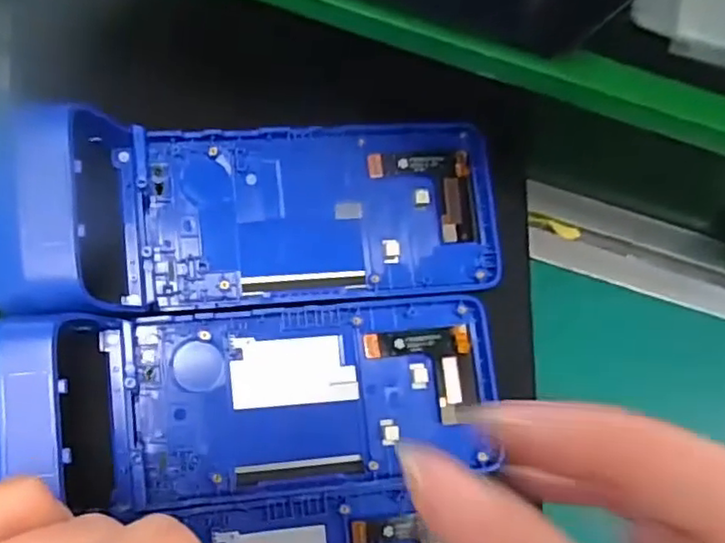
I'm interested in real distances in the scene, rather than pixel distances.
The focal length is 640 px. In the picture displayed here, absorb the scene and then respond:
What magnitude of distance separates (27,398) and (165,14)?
0.22m

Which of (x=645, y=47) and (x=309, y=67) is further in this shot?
(x=309, y=67)

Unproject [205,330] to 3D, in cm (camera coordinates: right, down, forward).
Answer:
(-6.9, 2.6, 27.1)

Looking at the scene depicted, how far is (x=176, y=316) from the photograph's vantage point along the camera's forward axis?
26.7 centimetres

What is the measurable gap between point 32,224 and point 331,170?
0.14 m

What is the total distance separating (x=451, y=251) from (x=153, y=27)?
189mm

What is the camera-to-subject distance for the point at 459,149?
1.080 ft

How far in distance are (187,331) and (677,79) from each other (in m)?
0.20

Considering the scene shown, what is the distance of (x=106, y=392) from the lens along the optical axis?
0.850 ft

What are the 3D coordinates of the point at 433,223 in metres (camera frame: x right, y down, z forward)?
(0.029, -0.021, 0.317)

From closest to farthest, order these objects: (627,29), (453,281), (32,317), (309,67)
(32,317) → (627,29) → (453,281) → (309,67)

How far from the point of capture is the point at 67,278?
217 millimetres

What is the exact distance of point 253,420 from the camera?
10.80 inches

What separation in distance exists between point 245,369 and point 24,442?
0.330 ft

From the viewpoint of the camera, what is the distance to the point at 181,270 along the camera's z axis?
275 mm

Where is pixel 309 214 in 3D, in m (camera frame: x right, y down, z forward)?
(-0.027, -0.026, 0.302)

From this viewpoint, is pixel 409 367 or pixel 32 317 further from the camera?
pixel 409 367

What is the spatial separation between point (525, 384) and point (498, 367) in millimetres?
19

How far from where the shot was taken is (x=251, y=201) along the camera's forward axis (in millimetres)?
292

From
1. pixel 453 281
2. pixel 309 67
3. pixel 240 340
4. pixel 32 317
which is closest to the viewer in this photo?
pixel 32 317

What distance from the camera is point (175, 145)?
0.922ft

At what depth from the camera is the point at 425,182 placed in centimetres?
31.8
